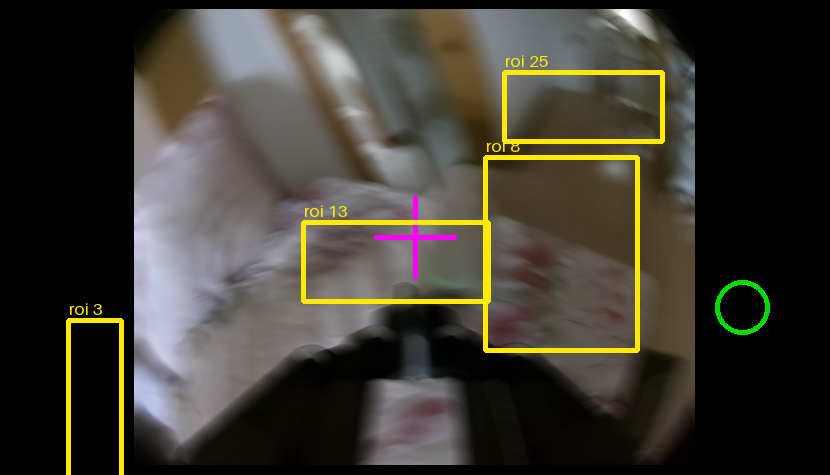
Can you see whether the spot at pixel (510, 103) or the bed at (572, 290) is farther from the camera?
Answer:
the spot at pixel (510, 103)
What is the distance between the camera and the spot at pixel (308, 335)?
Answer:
7.6 in
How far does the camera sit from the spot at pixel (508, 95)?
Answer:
41.6 in
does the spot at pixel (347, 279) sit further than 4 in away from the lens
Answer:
yes
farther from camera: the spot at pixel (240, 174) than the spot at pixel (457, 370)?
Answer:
yes
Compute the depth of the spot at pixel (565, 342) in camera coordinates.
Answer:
4.2 in
